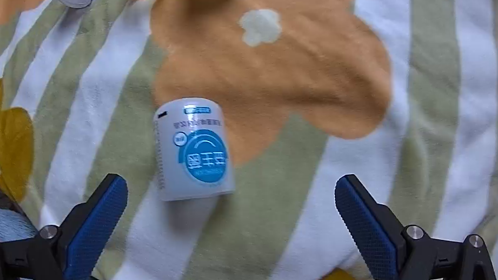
### Report the longest visible dimension of the white cup at (193, 150).
About 7.6 centimeters.

### Let me know the depth of the white cup at (193, 150).
About 18.1 centimeters.

### the white cup at (193, 150) how wide
About 5.3 centimeters.

